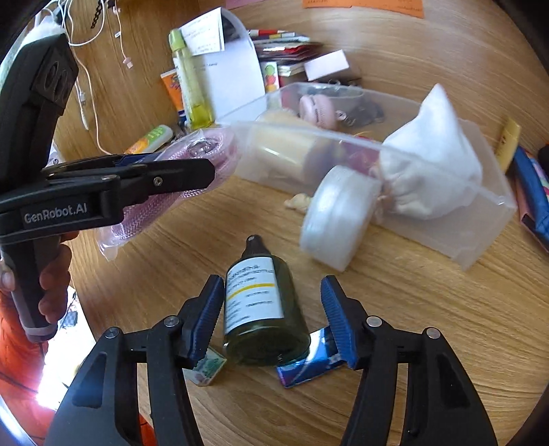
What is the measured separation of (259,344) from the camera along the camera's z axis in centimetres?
8.7

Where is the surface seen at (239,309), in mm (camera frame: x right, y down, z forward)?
(-15, 39, 94)

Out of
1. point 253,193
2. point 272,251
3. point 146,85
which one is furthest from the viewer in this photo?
point 146,85

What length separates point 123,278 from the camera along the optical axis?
16.4 cm

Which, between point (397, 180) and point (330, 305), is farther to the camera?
point (397, 180)

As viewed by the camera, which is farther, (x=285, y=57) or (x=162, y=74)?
(x=162, y=74)

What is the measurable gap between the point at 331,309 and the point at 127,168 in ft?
0.390

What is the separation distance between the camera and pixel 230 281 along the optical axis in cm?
11.3

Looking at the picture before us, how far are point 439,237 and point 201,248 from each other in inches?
7.71

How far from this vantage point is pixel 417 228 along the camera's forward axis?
13.6cm

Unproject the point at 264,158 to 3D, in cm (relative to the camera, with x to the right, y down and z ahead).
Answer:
(-0.6, -6.3, 18.6)

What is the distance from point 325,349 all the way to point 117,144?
17.88 inches

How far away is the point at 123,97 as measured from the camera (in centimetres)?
27.3

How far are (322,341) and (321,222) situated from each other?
2.70 inches

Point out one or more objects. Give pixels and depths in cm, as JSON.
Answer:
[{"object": "blue foil packet", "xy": [305, 371], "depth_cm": 9.8}]

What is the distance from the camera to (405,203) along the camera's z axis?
0.429 ft

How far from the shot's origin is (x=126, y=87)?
0.265 meters

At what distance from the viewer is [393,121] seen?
207 mm
